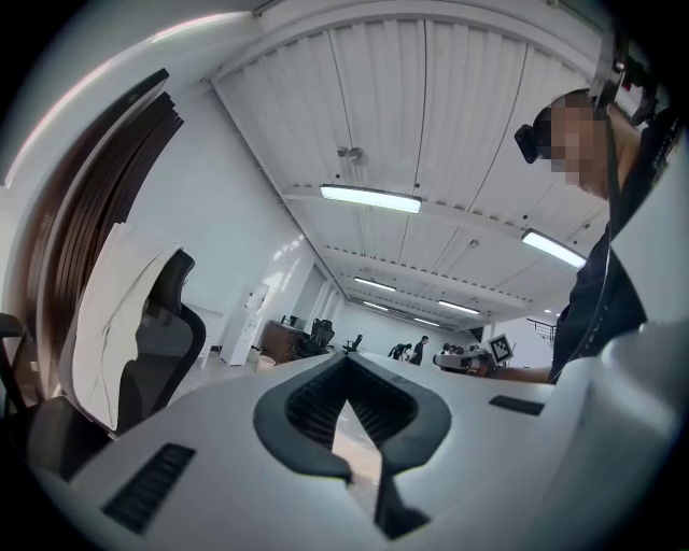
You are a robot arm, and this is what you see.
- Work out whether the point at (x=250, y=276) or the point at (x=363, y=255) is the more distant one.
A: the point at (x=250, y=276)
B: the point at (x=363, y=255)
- B
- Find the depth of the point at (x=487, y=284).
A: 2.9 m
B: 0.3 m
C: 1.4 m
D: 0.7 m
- A
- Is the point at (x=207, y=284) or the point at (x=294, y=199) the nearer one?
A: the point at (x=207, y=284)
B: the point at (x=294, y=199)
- A
